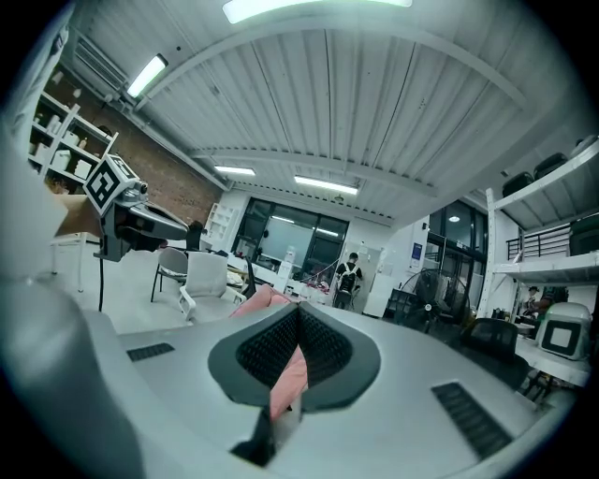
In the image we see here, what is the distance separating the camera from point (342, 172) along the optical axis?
2202mm

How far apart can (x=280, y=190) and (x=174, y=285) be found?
3.728 m

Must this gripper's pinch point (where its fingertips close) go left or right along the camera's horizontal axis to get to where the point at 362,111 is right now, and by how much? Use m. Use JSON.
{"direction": "right", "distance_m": 0.724}

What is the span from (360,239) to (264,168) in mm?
3160

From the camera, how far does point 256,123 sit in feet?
6.147

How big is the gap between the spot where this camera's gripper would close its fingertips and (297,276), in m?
4.166

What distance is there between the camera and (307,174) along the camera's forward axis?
3.025 m

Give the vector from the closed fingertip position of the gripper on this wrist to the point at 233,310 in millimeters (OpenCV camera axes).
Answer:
(-648, 686, 1126)

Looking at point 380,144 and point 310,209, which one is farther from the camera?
point 310,209

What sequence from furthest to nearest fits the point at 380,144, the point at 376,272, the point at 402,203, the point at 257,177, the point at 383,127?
the point at 257,177 → the point at 376,272 → the point at 402,203 → the point at 380,144 → the point at 383,127

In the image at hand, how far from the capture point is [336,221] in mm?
4231

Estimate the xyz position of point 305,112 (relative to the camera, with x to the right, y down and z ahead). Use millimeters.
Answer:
(76, -1598, 1495)

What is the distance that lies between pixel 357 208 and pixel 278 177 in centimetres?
234.3

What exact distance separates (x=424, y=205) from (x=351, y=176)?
60.78 inches

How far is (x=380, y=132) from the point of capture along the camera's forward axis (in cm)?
139.8

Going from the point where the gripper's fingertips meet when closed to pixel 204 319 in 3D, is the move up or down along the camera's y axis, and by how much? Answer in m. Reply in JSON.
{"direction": "down", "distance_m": 0.608}

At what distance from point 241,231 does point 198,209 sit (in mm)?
1628

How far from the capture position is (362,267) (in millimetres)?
3189

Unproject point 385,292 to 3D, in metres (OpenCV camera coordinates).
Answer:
(2.041, 1.357, 2.952)

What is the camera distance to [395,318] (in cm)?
271.9

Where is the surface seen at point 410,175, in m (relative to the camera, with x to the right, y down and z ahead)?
(1.791, -0.977, 1.845)

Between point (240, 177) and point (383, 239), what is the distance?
186.85 inches

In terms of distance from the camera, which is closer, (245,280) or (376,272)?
(245,280)

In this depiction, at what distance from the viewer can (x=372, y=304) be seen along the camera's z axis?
295.6 cm

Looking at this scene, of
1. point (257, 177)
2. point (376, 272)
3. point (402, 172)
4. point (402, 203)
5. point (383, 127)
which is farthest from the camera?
point (257, 177)

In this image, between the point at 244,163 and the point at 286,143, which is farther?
the point at 244,163

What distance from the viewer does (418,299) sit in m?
2.906
